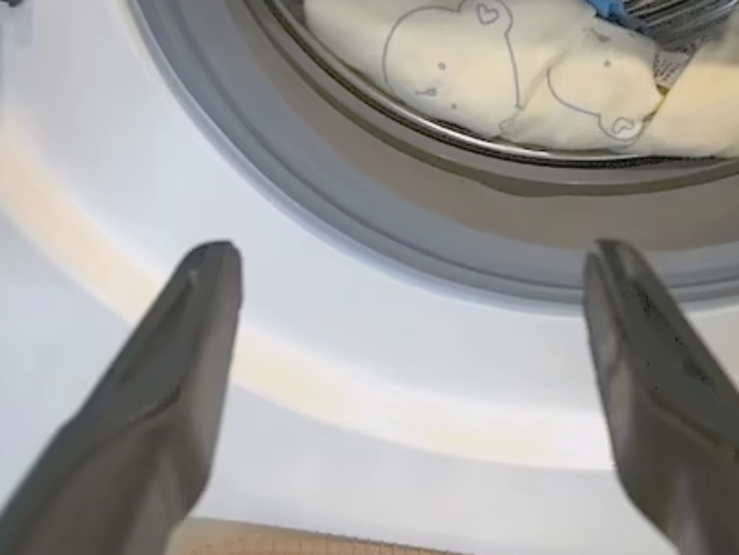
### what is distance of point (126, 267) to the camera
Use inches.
Close to 13.7 inches.

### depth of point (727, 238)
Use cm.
Around 32.8 centimeters.

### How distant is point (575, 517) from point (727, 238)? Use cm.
Roughly 16.1 centimeters.

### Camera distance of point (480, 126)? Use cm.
It's roughly 38.8 centimeters from the lens.

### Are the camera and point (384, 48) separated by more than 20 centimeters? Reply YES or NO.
YES

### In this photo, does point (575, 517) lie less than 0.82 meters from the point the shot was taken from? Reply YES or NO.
YES

